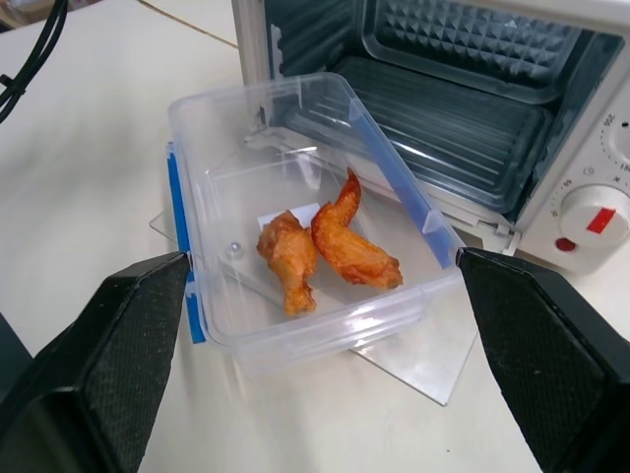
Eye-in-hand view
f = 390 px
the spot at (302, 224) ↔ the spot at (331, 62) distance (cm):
20.4
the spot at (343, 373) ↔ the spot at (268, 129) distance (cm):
22.7
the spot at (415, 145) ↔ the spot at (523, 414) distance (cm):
29.4
